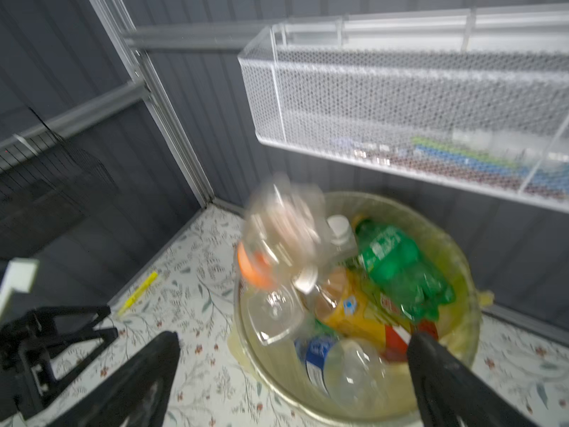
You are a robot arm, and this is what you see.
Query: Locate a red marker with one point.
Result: Not found
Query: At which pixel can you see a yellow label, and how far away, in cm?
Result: <349, 306>, 25.5 centimeters
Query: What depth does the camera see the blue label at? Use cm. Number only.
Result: 25.6
